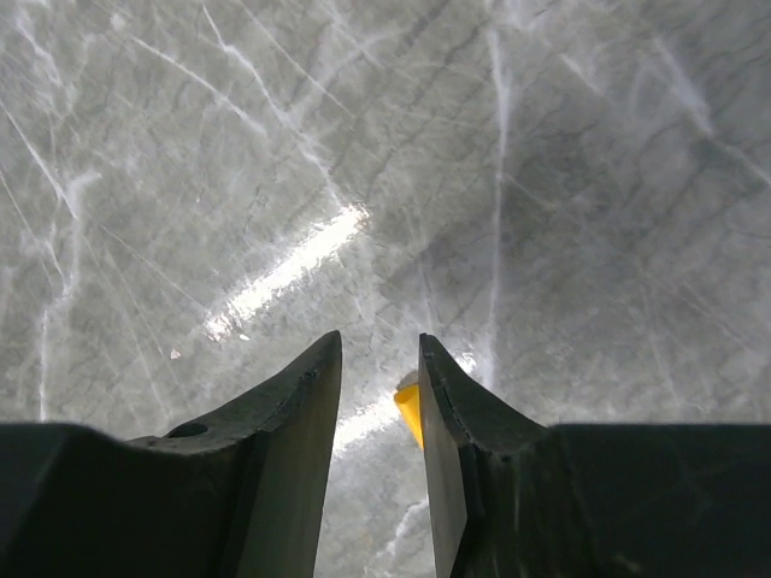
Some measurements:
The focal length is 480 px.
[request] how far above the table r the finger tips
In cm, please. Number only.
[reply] 2.9
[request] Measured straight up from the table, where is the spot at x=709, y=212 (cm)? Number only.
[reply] 0.0
